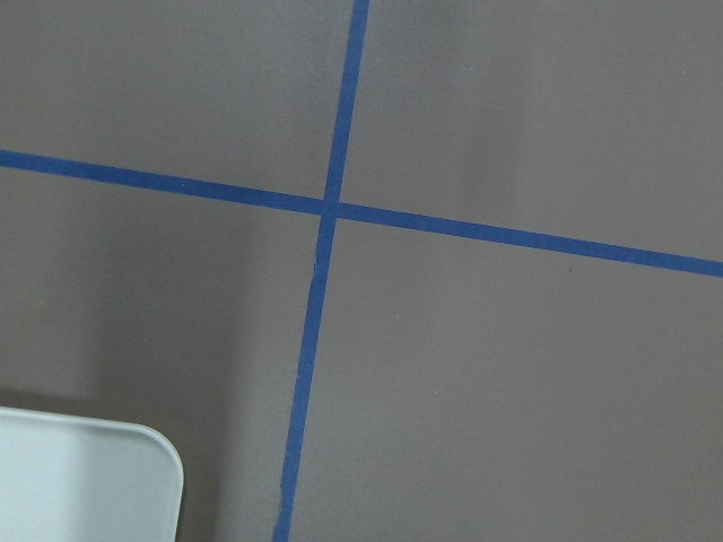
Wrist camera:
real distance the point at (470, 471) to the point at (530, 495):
4.5 cm
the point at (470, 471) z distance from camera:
34.8 cm
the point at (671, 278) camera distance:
36.0 cm
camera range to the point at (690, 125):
36.0 cm
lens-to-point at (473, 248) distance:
34.7 cm
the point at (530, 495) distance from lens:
35.2 cm
